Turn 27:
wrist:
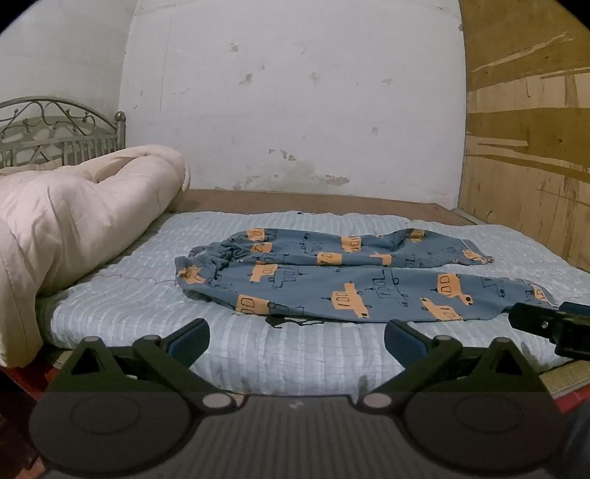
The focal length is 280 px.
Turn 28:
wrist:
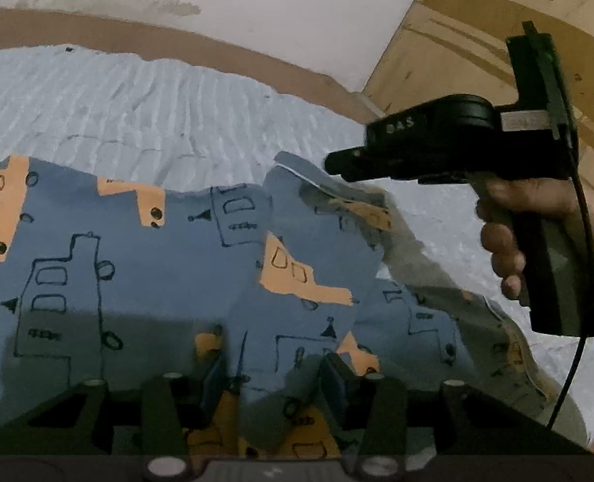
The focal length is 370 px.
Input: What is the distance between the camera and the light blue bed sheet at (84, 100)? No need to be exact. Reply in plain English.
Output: The light blue bed sheet at (84, 100) appears at a camera distance of 32 cm.
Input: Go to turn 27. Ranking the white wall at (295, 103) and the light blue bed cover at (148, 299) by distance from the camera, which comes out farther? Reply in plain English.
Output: Ranking the white wall at (295, 103) and the light blue bed cover at (148, 299) by depth, the farther comes out as the white wall.
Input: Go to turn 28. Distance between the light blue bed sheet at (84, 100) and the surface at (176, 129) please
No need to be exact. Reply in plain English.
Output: The distance from the light blue bed sheet at (84, 100) to the surface at (176, 129) is 11 cm.
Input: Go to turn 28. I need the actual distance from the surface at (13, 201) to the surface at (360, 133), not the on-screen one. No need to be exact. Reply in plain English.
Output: The real-world distance between the surface at (13, 201) and the surface at (360, 133) is approximately 51 cm.
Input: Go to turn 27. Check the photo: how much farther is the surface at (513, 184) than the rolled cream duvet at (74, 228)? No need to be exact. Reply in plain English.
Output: With the rolled cream duvet at (74, 228) set to zero depth, the surface at (513, 184) sits at 62 cm.
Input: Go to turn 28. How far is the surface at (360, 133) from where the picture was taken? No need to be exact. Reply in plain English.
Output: The depth of the surface at (360, 133) is 57 cm.
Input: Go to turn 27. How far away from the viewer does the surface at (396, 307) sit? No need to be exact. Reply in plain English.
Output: From the look of it, the surface at (396, 307) is 31 cm from the camera.
